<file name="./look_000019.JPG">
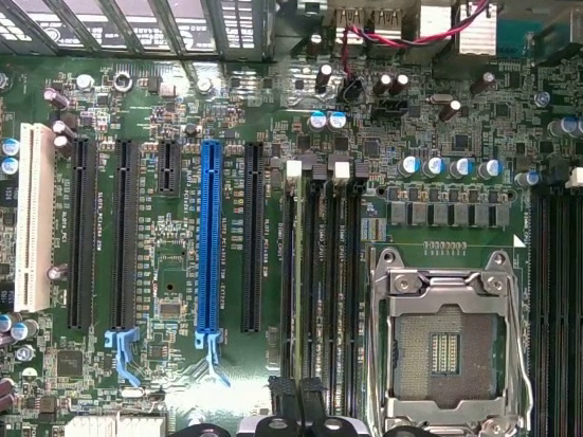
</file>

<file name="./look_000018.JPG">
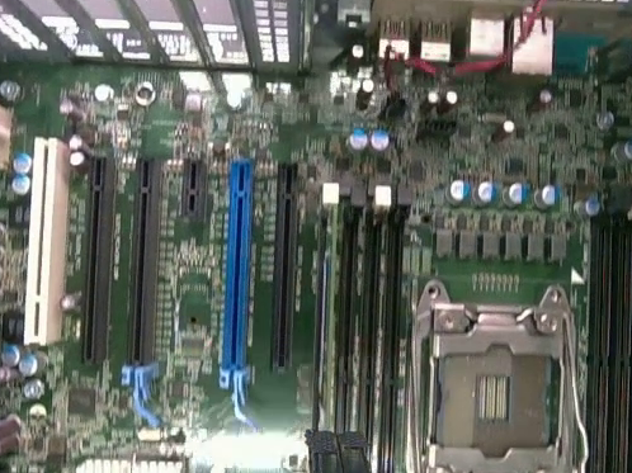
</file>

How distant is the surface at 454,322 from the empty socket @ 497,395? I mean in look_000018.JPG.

About 3.9cm apart.

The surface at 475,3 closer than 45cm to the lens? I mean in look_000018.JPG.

yes

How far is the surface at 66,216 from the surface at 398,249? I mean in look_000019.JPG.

Straight line: 16.4cm.

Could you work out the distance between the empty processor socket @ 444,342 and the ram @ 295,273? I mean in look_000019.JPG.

8.1cm or so.

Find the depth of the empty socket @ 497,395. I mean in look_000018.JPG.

I'd estimate 22.1cm.

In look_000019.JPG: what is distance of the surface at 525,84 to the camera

That's 21.9cm.

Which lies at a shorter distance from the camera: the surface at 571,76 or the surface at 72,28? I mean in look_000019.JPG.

The surface at 72,28 is closer to the camera.

